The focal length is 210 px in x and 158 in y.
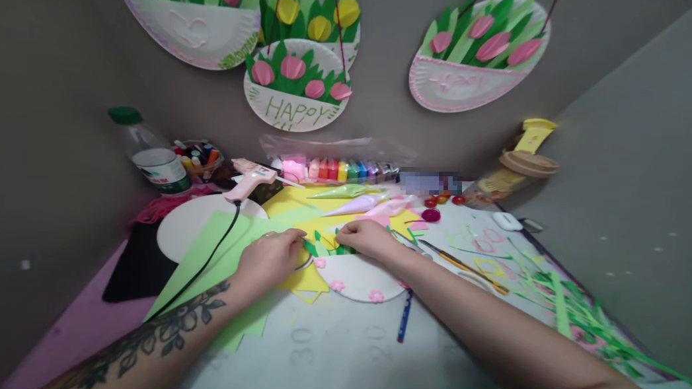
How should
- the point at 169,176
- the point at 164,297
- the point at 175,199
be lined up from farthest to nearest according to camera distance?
the point at 175,199 > the point at 169,176 > the point at 164,297

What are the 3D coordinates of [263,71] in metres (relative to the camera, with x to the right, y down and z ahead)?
(-0.123, -0.244, 0.291)

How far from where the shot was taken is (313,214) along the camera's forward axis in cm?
41.8

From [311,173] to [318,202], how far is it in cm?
9.8

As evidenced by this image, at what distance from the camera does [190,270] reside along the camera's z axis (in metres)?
0.278

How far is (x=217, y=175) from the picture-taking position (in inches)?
15.46

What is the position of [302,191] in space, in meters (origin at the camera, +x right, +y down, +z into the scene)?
(-0.100, -0.007, 0.462)

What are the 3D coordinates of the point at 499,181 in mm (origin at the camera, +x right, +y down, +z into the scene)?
(319, -38, 486)

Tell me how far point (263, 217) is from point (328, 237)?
0.431ft

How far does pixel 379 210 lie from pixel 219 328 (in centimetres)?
34.4

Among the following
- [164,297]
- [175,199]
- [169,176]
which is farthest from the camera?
[175,199]

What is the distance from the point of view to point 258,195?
1.283ft

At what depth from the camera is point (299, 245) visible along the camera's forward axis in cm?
34.2

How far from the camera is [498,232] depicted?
1.650ft

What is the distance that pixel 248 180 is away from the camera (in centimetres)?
34.9

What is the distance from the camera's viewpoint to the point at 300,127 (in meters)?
0.388

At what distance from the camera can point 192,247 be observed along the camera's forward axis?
0.304m

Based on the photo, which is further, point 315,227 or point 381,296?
point 315,227

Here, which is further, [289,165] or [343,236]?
[289,165]

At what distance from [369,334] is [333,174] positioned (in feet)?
1.236

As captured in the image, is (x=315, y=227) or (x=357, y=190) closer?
(x=315, y=227)

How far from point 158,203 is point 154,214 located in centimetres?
4.3

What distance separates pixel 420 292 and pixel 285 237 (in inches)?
7.96
